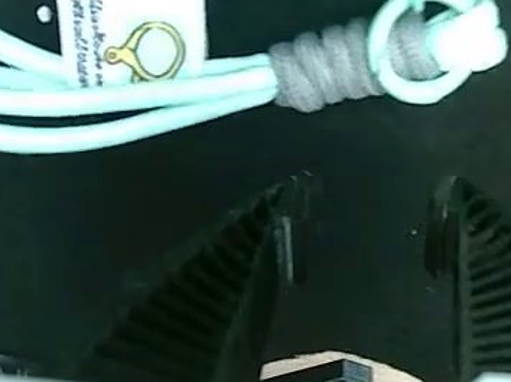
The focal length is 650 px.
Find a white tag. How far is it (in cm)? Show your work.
Position in the image: (129, 28)
Edges: (59, 32), (205, 32)
Size in pixels = 205 − 59 = 146 px
True size ≈ 3.1 cm
Distance from the camera = focal length × true size ÷ size in pixels = 650 × 3.1 ÷ 146 = 13.8 cm
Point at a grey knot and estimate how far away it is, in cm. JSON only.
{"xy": [322, 69], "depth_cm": 13.7}
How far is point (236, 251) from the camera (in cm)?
11.0
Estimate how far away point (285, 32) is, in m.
0.14
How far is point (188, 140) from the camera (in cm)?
16.1
